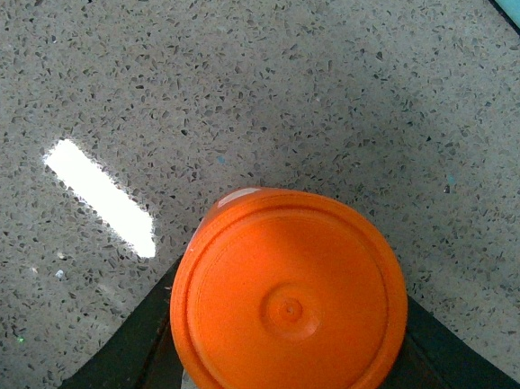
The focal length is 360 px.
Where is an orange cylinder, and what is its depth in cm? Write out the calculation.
Position in the image: (289, 303)
Opposite edges: (173, 292), (405, 292)
Size in the image = 405 - 173 = 232 px
True size ~ 4.4 cm
Depth = focal length * true size / size in the image = 360 * 4.4 / 232 = 6.8 cm
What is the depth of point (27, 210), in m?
0.138
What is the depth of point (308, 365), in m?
0.068
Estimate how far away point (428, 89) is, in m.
0.146
